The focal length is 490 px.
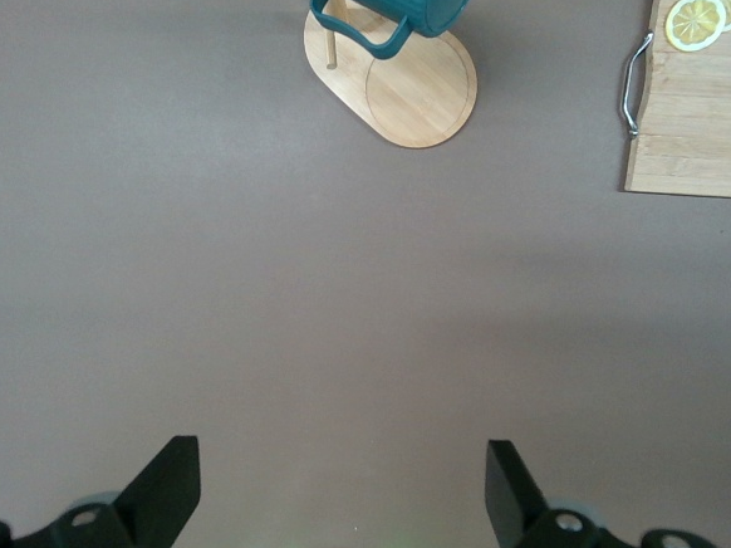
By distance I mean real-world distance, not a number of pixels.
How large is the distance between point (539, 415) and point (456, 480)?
0.14m

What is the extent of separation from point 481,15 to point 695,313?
0.45 meters

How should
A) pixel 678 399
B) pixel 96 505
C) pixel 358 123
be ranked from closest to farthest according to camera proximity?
pixel 96 505, pixel 358 123, pixel 678 399

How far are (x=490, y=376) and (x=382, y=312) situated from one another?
166 mm

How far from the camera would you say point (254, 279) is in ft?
2.05

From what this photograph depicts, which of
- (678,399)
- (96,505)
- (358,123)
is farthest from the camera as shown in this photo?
(678,399)

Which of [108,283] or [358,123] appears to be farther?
[108,283]

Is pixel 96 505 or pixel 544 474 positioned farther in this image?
pixel 544 474

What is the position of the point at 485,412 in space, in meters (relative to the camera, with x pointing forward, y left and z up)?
(0.641, -0.160, -0.185)

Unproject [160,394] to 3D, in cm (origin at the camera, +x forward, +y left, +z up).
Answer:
(65.9, 27.8, -16.3)

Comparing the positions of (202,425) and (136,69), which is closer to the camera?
(136,69)

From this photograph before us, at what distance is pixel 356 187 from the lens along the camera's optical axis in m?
0.60

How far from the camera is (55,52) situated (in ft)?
1.93

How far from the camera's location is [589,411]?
63.4 centimetres

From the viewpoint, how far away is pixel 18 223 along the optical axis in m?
0.63

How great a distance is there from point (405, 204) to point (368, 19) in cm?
21.3

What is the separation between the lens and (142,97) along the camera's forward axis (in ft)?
1.94

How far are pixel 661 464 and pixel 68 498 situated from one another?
2.723 feet

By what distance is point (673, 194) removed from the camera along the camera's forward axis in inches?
22.57

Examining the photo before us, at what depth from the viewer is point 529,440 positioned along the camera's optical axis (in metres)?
0.65

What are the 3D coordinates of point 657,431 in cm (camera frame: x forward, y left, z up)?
(63.5, -39.0, -21.1)

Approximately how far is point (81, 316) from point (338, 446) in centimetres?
38.4

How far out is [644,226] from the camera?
0.59m
